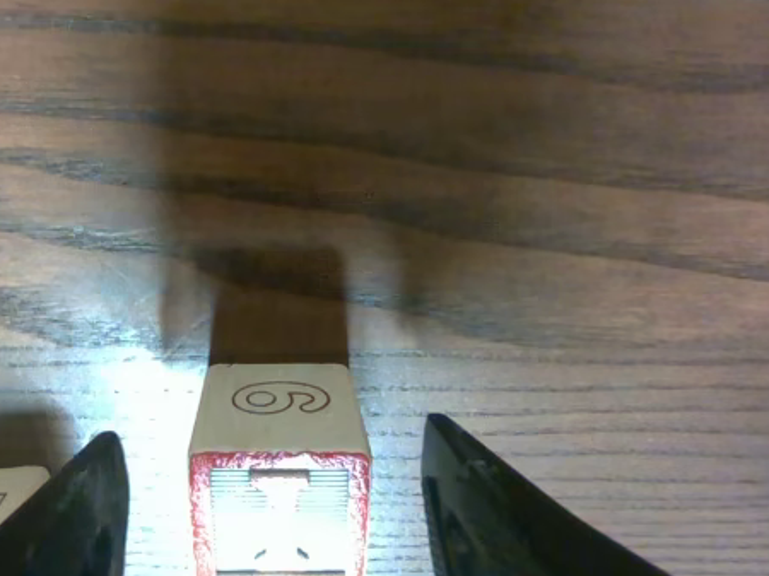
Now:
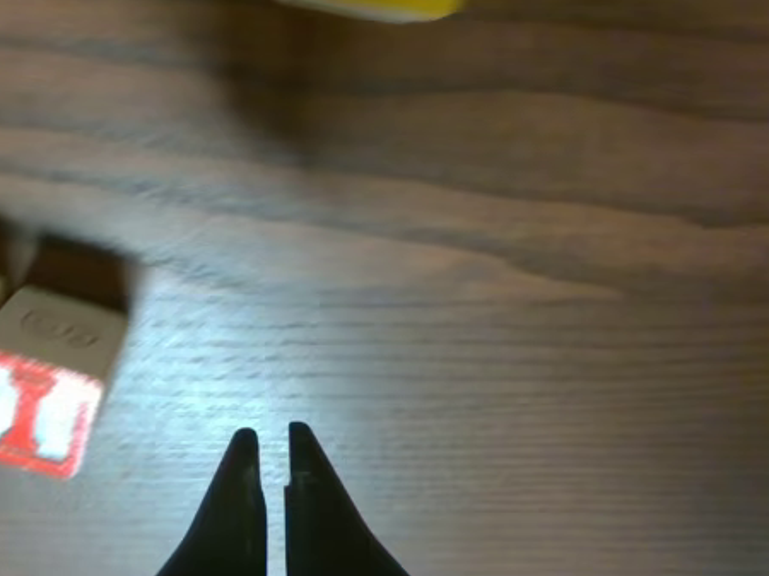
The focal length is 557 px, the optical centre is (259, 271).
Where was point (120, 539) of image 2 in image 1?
out of view
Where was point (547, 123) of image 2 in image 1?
out of view
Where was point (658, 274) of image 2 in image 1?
out of view
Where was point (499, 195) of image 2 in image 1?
out of view
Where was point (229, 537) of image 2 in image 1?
on the gripper
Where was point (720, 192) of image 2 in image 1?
out of view
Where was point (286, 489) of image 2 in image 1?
on the gripper
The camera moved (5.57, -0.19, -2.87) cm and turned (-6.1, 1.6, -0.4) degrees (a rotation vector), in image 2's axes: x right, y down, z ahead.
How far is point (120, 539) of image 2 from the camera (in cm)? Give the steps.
Same point in image 1: out of view, so can't triangulate
Estimated depth: about 18.1 cm
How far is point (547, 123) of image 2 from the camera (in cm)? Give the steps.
Same point in image 1: out of view, so can't triangulate
Estimated depth: about 12.9 cm
